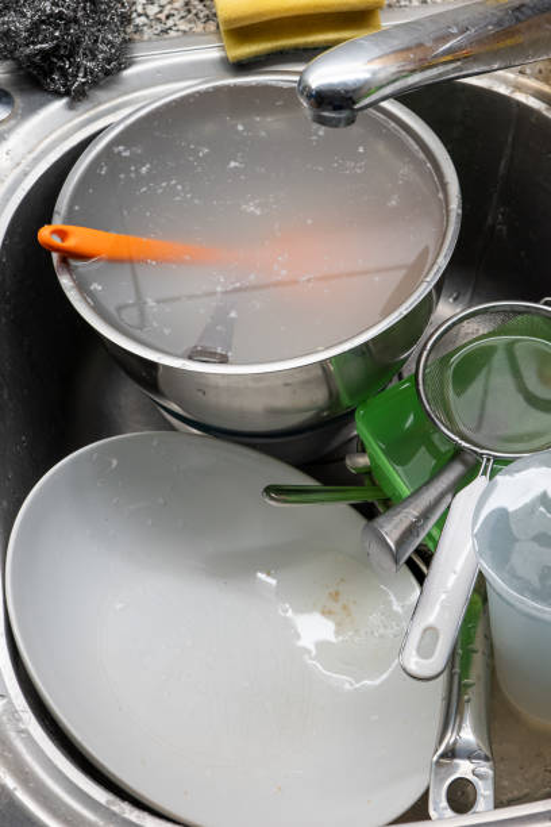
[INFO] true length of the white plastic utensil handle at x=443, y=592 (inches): 4
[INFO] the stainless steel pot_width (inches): 8
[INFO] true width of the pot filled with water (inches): 9
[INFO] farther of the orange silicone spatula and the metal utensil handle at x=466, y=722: orange silicone spatula
